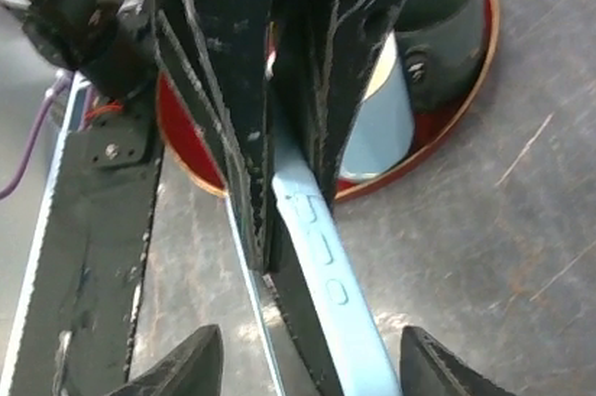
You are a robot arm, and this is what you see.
Operator: How far to go forward till I'm level with the round-based stand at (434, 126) (mm)?
Robot: 269
Operator: The light blue case at (368, 376) within 20 mm of the fingers' ends? True or false?
Robot: False.
Operator: Does reaching the round-based stand mean moving the hand left or right?
Robot: right
